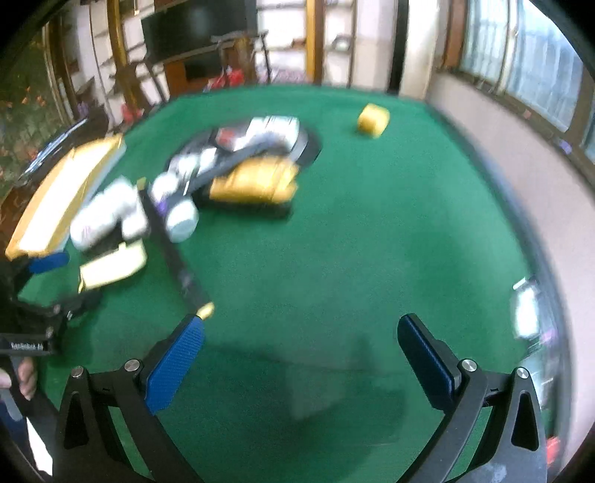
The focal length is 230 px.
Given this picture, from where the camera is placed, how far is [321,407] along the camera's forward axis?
13.6cm

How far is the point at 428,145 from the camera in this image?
1.160 ft

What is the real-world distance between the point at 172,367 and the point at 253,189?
176mm

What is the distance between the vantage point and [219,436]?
0.394ft

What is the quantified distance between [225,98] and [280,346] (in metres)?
0.659

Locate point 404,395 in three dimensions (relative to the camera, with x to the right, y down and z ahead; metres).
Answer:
(0.080, 0.109, 0.136)

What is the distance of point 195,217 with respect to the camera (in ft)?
0.728

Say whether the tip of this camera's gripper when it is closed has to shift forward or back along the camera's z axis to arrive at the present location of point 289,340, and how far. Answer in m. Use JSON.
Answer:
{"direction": "forward", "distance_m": 0.037}

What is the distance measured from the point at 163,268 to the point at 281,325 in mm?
136

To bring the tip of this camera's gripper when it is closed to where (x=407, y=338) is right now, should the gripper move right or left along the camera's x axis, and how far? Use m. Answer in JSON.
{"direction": "right", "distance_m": 0.055}

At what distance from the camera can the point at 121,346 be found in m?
0.154

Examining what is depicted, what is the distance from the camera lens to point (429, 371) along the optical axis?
0.075m

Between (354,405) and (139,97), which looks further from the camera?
(139,97)

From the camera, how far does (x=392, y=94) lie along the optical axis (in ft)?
1.841

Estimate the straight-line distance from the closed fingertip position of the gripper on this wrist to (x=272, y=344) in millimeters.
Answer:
54

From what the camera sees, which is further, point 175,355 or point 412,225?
point 412,225

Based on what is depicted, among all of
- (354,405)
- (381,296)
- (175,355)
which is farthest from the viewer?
(381,296)

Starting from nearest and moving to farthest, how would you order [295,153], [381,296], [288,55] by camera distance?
1. [381,296]
2. [295,153]
3. [288,55]

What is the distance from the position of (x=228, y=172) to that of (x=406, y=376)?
26.4 cm

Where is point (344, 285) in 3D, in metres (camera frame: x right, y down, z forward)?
(0.039, 0.029, 0.193)

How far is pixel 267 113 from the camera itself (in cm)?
42.3

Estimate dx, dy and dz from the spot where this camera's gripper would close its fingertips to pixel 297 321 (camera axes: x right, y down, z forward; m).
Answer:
(-0.002, 0.018, 0.046)

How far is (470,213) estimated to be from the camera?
0.247 meters

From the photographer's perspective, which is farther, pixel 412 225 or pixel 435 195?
pixel 435 195

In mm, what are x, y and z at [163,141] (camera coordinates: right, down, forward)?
(-288, -236, 384)

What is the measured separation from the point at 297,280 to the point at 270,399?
0.101 metres

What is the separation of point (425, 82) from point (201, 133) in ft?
6.207
